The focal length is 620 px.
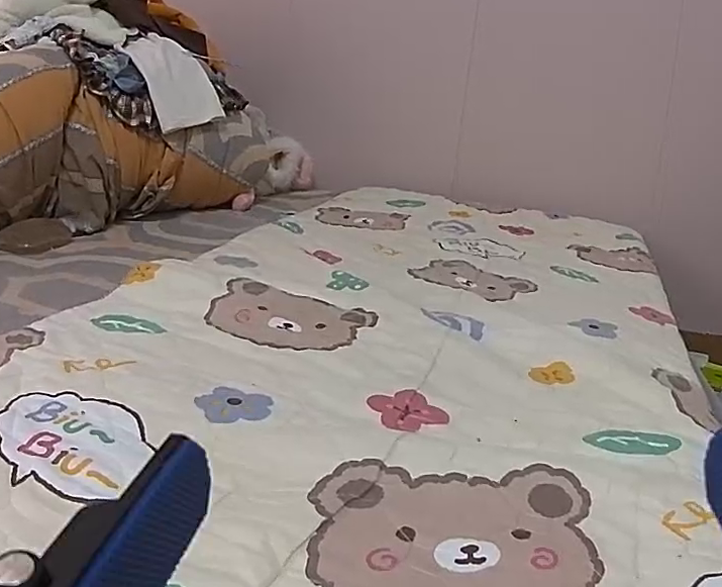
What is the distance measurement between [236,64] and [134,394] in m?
1.59

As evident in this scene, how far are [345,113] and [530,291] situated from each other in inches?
41.02

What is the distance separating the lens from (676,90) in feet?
5.11

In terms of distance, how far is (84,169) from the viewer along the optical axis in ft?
3.99

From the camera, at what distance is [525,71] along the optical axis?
1.68 meters

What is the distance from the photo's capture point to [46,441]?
0.49 metres

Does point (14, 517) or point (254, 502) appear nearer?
point (14, 517)

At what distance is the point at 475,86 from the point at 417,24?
26.0 centimetres

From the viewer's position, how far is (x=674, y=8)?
1.48 metres

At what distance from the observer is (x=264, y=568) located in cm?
40.0

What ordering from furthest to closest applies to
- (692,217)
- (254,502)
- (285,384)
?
(692,217)
(285,384)
(254,502)

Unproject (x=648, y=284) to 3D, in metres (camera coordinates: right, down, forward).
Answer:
(0.577, -0.015, 1.155)

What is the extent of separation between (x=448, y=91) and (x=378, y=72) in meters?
0.23

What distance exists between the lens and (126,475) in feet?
1.55

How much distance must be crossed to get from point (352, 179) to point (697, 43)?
3.723 feet

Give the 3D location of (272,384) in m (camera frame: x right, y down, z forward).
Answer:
(-0.098, 0.098, 0.666)

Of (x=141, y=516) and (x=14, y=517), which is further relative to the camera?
(x=14, y=517)

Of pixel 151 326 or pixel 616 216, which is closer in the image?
pixel 151 326

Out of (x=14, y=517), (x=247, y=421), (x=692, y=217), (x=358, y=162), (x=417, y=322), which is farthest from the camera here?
(x=358, y=162)

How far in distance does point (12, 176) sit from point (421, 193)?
46.06 inches

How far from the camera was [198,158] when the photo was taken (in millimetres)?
1424

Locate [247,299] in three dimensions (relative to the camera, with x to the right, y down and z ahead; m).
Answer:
(-0.163, 0.009, 0.882)

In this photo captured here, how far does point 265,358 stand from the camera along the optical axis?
0.72 m
